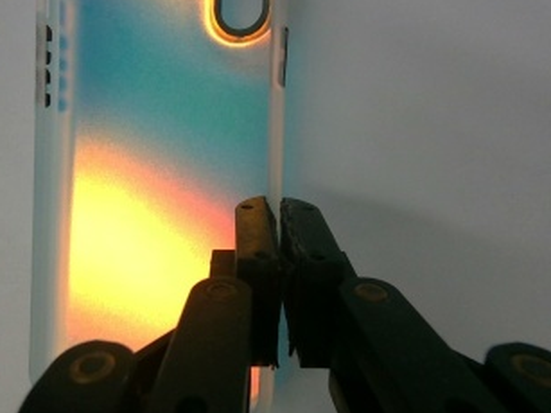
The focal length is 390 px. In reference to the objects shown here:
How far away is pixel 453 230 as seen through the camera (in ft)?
0.369

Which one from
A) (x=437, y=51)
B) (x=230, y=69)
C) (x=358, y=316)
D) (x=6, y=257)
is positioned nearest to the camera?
(x=358, y=316)

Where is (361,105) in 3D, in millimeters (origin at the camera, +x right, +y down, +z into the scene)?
(25, -29, 115)

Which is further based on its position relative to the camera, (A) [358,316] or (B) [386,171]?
(B) [386,171]

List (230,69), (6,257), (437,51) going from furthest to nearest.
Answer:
(6,257) → (437,51) → (230,69)

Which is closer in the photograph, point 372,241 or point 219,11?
point 219,11

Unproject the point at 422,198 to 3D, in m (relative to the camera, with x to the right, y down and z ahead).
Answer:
(0.041, -0.002, 0.113)

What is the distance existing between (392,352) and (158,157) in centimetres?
6.7

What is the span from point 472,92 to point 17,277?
0.158 metres

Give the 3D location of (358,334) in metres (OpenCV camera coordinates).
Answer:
(0.013, 0.020, 0.062)

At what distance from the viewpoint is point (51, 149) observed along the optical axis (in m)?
0.097

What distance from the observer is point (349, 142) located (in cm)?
11.5

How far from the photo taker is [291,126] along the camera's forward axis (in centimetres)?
11.8

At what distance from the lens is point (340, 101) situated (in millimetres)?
115

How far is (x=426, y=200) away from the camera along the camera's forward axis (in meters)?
0.113

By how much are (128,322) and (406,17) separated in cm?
11.2

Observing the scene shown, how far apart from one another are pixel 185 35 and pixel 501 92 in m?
0.085

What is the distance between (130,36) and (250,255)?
2.47 inches

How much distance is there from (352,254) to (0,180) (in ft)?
0.408

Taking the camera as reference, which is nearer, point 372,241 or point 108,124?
point 108,124

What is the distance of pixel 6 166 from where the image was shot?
13.1cm

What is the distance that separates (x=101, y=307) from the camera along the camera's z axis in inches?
3.79

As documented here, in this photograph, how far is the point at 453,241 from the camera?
11.3 centimetres
